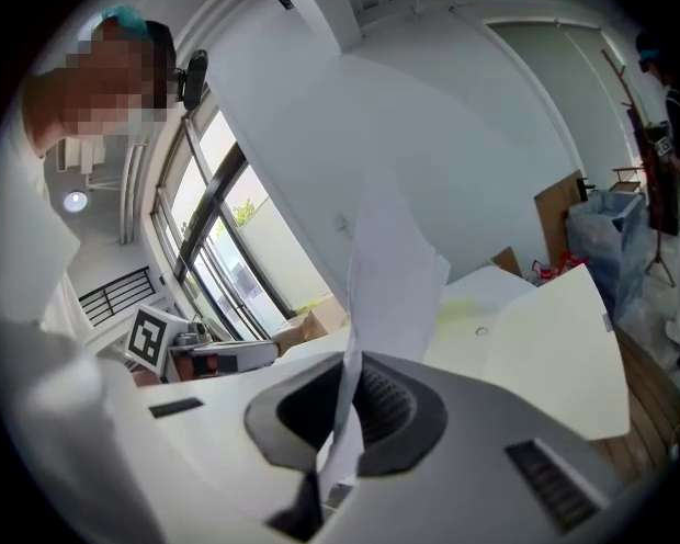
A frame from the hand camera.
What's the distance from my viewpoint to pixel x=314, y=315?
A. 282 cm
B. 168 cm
B
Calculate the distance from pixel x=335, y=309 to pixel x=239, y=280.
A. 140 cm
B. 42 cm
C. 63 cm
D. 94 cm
A
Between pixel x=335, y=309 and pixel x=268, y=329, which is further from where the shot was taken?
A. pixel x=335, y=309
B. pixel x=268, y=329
B
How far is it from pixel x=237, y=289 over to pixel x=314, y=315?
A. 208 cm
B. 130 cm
B
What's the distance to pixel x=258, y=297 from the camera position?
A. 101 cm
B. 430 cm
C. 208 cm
C
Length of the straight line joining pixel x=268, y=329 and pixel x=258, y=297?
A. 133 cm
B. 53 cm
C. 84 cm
B
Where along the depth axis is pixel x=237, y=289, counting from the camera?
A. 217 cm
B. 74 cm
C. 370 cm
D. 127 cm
A
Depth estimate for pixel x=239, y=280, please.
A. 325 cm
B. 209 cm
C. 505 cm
B
